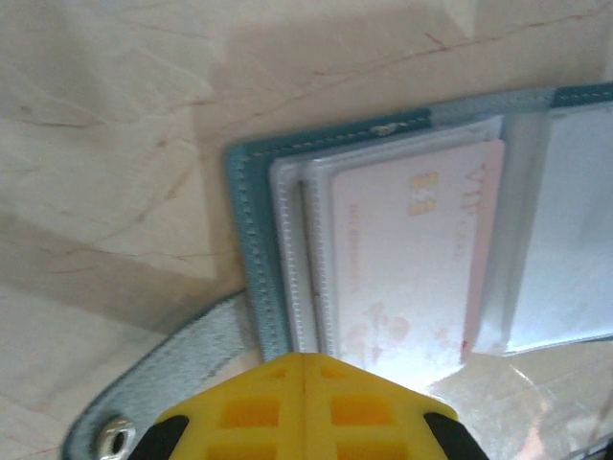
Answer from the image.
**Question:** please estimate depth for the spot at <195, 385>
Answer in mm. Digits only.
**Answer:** 114

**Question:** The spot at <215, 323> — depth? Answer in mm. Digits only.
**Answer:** 107

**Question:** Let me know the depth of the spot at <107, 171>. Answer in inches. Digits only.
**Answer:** 3

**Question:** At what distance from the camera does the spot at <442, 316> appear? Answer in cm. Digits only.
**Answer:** 12

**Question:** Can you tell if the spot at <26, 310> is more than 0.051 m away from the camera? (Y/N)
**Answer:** Y

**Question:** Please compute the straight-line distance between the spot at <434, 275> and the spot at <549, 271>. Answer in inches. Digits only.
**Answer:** 2

